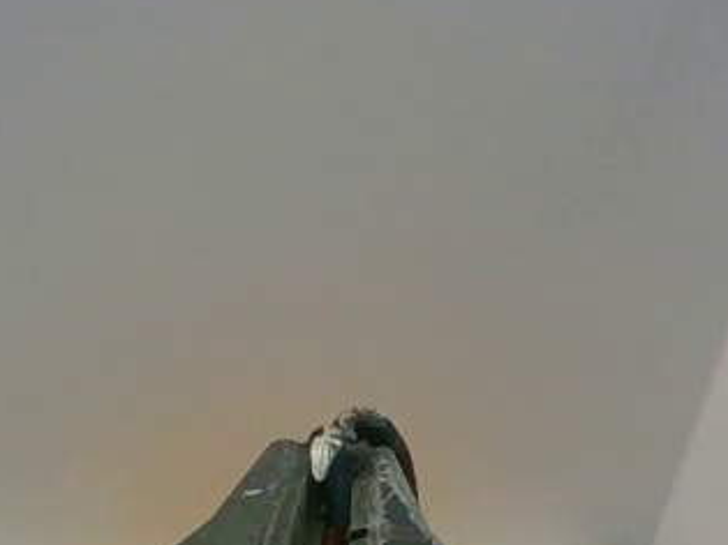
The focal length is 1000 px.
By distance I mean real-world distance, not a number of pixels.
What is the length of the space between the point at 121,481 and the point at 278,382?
0.538 feet

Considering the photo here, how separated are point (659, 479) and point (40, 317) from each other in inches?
24.63

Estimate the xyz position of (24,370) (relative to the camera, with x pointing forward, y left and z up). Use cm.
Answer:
(78.1, 26.6, -7.8)

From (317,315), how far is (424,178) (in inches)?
5.56

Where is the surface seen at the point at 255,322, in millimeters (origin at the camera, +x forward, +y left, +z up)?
(805, 87, -41)

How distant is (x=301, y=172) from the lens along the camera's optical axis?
74.9cm

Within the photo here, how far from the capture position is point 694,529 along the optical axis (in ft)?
3.18

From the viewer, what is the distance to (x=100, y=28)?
2.183ft

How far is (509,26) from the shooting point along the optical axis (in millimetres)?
728

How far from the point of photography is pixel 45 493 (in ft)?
2.77

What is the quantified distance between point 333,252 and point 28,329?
24.1 centimetres

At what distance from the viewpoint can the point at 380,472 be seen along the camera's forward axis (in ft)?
0.41

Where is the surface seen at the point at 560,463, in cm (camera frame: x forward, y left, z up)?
(96.3, -19.2, -18.6)

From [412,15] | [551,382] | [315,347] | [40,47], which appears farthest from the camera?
[551,382]

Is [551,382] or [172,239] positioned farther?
[551,382]

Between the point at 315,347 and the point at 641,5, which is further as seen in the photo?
the point at 315,347

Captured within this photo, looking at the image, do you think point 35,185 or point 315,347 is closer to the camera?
point 35,185

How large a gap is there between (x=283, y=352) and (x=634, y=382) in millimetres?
339

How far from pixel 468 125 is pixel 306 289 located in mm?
180

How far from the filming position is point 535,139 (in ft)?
2.56

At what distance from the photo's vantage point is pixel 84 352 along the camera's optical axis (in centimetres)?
78.6

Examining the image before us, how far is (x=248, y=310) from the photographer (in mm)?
799

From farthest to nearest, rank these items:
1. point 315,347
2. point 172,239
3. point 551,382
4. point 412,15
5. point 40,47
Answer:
point 551,382
point 315,347
point 172,239
point 412,15
point 40,47
